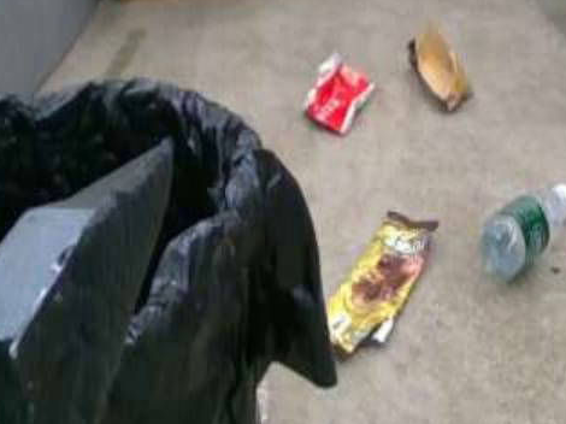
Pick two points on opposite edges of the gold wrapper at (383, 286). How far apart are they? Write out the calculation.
Real size: about 7.4 cm
Opposite edges: (351, 268), (407, 300)
Apparent size = sqrt((407 - 351)^2 + (300 - 268)^2) = 64 px
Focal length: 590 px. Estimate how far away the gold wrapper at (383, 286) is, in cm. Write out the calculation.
Distance from the camera = focal length * real size / apparent size = 590 * 7.4 / 64 = 68.2 cm
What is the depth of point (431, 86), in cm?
103.5
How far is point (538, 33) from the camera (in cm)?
127.5
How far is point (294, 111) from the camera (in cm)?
106.5
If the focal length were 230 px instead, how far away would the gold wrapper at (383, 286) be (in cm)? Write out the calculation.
Distance from the camera = focal length * real size / apparent size = 230 * 7.4 / 64 = 26.6 cm
